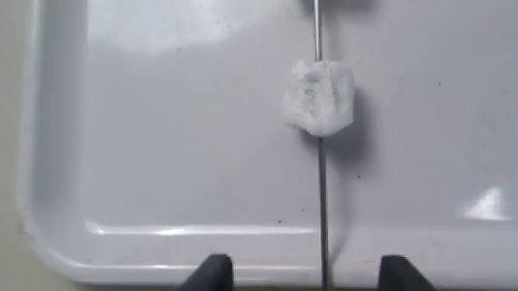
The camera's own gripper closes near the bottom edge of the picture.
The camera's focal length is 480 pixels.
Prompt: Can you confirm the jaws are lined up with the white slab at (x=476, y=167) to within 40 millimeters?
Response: No

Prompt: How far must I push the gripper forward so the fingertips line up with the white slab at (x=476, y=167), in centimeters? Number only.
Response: 5

